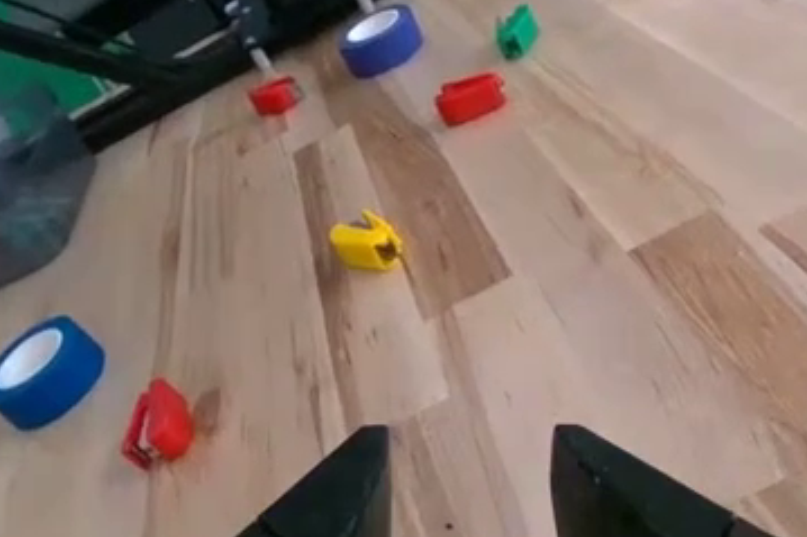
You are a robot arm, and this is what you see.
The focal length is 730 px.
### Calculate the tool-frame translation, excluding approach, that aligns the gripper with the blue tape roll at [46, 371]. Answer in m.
left 0.202 metres, down 0.099 metres

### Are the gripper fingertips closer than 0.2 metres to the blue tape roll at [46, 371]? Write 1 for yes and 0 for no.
0

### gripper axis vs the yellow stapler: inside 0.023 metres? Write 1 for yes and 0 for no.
0

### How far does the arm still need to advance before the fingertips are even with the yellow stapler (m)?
0.248 metres

